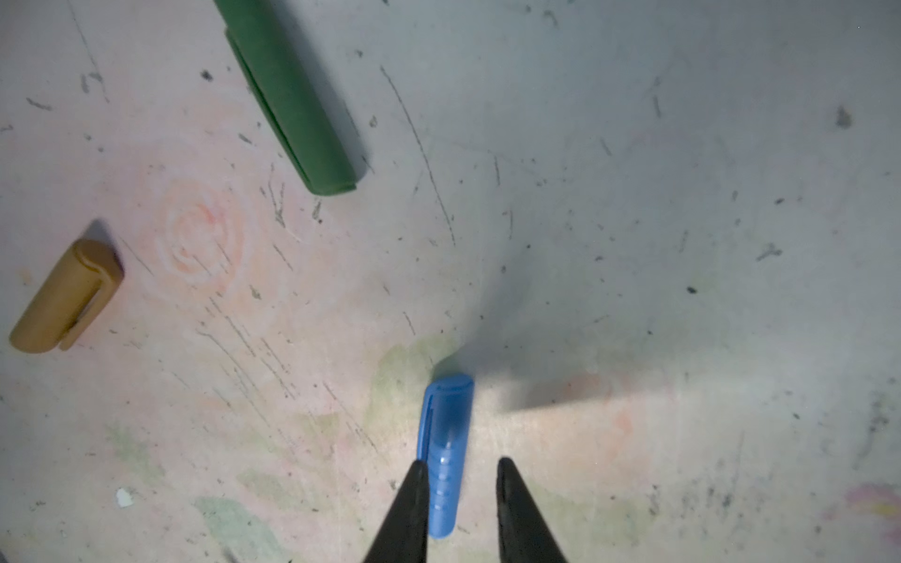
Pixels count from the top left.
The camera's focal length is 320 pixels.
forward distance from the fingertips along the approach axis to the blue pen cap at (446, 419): 0.016 meters
